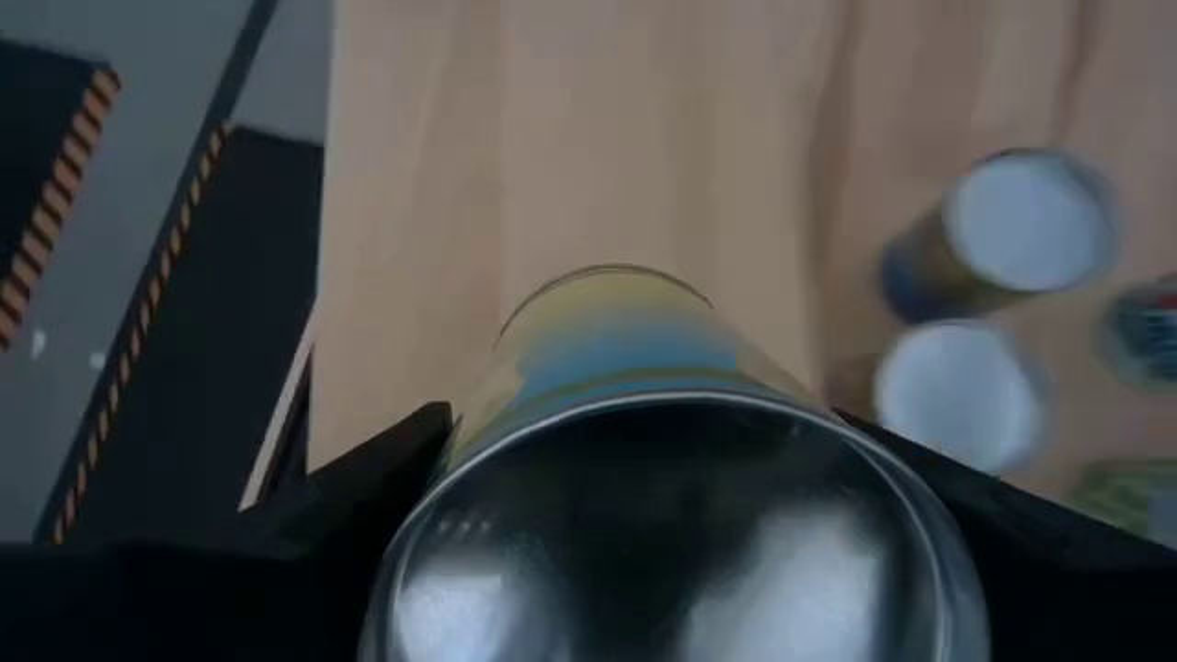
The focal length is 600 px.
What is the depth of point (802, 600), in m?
0.078
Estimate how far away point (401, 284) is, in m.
0.239
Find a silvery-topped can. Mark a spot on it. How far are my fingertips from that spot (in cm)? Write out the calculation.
Where the fingertips would meet: pixel (647, 440), depth ≈ 11.0 cm
Silvery-topped can: pixel (1012, 241), depth ≈ 26.1 cm
Forward = object depth − fingertip depth = 26.1 − 11.0 = 15.1 cm
Right of the fingertips ≈ 17.6 cm
Down from the fingertips ≈ -6.1 cm
Straight-line distance = √(forward² + right² + down²) = √(15.1² + 17.6² + (-6.1)²) = 24.0 cm
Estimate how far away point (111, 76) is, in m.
1.584
